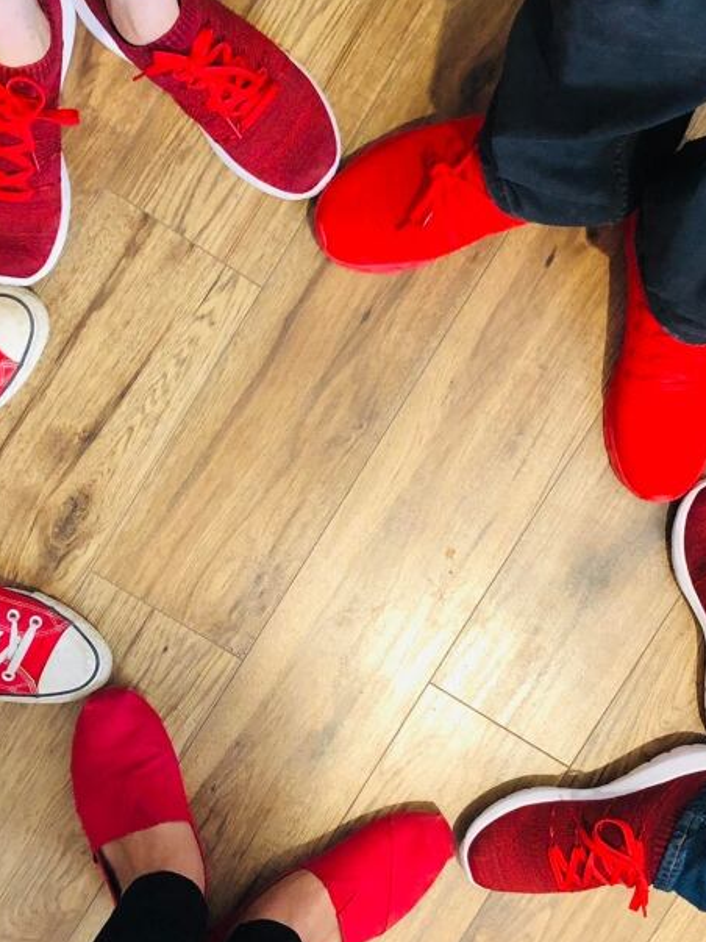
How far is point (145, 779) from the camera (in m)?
0.981
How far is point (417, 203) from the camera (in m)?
0.968
